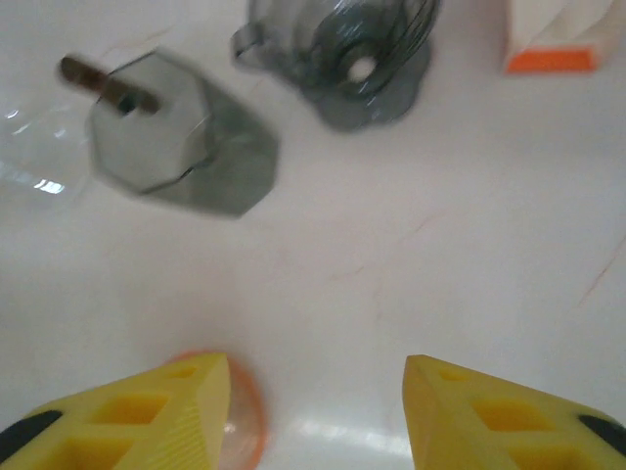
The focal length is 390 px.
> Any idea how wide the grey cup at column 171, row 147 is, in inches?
3.1
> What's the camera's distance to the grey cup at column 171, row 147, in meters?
0.210
